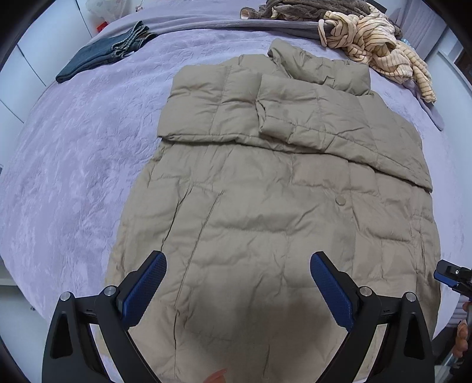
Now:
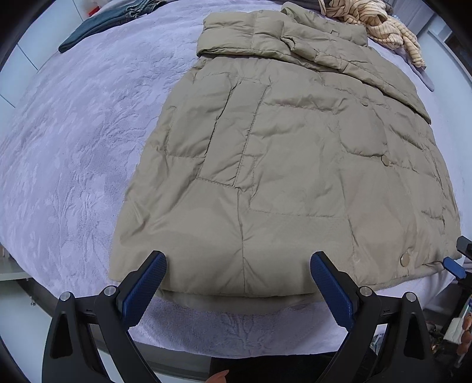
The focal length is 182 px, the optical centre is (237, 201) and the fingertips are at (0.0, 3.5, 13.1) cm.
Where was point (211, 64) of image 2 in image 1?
[168, 156]
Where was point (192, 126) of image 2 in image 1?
[142, 248]
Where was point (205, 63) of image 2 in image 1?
[163, 153]
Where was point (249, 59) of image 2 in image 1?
[208, 148]
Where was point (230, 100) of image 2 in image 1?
[176, 219]
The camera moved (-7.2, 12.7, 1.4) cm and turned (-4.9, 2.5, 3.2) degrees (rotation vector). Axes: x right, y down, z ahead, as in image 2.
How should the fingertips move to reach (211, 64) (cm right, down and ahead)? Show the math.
Same point in image 1: (168, 156)
Lens distortion: too large to triangulate
Estimated depth ≈ 20.9 cm
Right of the camera ≈ -3.8 cm
Down from the camera ≈ -20.0 cm
From the fingertips = (right, down, depth) - fingertips = (-3.8, -20.0, 20.9) - (0.0, 3.5, 13.1) = (-3.8, -23.5, 7.8) cm
Between the fingers? no
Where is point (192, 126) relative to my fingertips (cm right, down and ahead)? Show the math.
Same point in image 1: (142, 248)
Lens distortion: too large to triangulate
Estimated depth ≈ 18.1 cm
Right of the camera ≈ -4.9 cm
Down from the camera ≈ -8.1 cm
From the fingertips = (right, down, depth) - fingertips = (-4.9, -8.1, 18.1) - (0.0, 3.5, 13.1) = (-4.9, -11.6, 5.0) cm
Between the fingers? no
